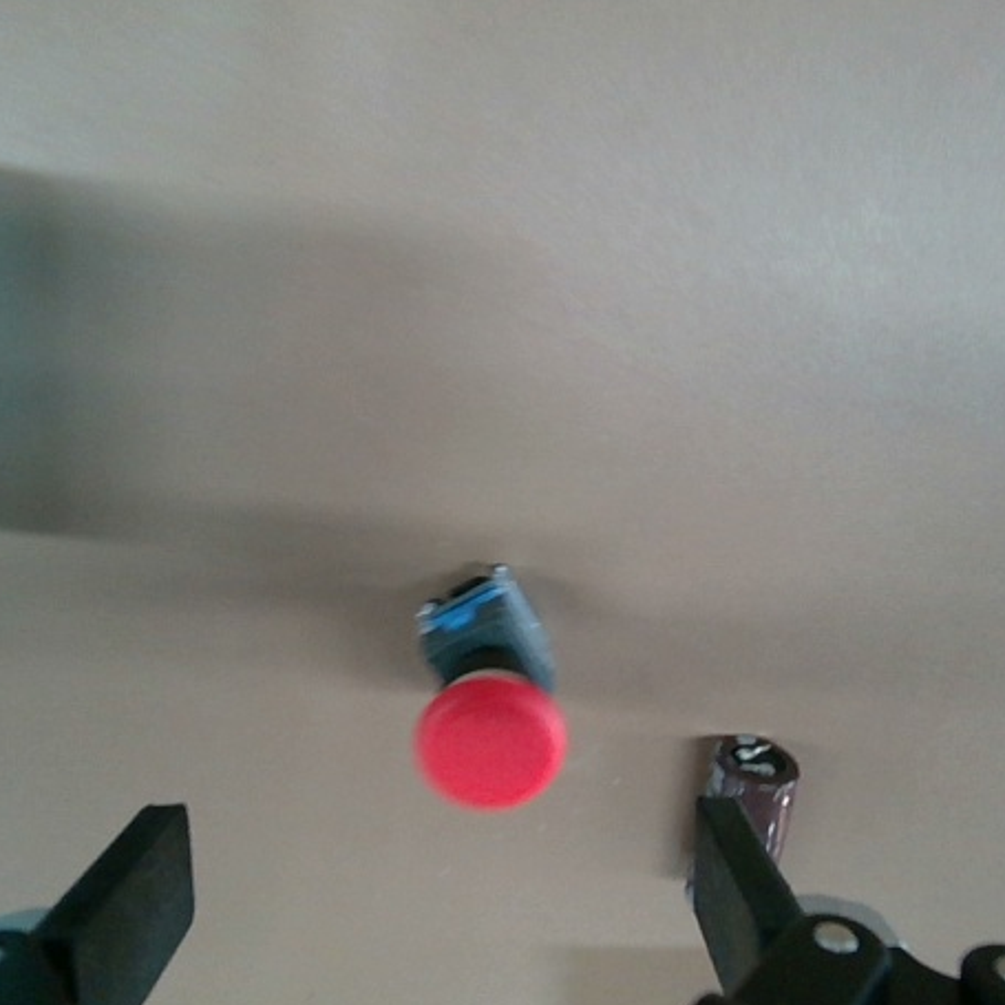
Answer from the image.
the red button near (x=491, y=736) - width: 3.8 cm.
